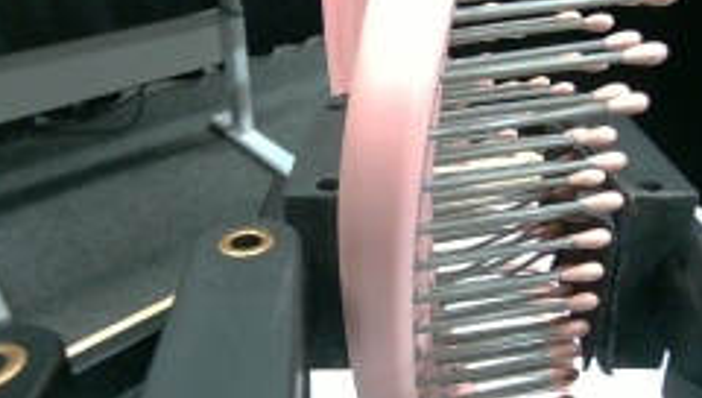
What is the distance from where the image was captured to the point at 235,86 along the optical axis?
1.786 metres

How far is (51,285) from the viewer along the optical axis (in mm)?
1416

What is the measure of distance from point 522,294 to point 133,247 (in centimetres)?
152.3

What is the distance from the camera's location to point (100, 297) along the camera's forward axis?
138.5cm

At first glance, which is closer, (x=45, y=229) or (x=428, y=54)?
(x=428, y=54)

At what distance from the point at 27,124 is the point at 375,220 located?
2.090 m

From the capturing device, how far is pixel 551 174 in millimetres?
85

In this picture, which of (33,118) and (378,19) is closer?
(378,19)

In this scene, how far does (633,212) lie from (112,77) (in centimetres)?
170.7

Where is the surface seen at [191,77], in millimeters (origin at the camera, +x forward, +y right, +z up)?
(2266, -547, 425)

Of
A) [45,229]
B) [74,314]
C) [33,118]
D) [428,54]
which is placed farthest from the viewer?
[33,118]

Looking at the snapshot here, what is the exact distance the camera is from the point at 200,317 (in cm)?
6.6

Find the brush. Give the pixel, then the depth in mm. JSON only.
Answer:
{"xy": [402, 182], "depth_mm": 68}

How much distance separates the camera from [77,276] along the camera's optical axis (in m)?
1.442

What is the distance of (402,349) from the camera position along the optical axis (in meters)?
0.075

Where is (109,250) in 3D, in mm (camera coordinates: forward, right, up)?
(1506, -538, -113)

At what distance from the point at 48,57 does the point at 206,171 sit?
1.533ft

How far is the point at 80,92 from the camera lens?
1610mm
